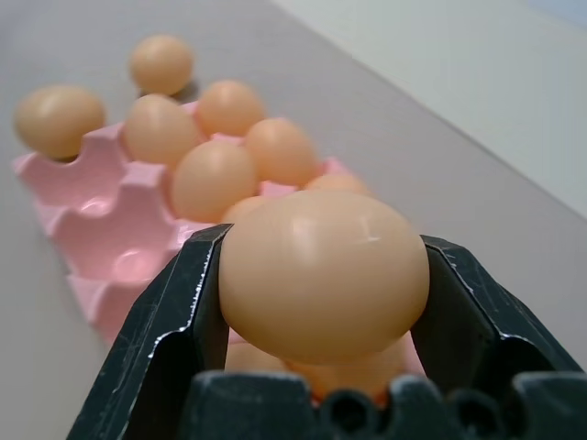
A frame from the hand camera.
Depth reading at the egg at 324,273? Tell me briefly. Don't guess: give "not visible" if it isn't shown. Estimated at 6.9 cm.
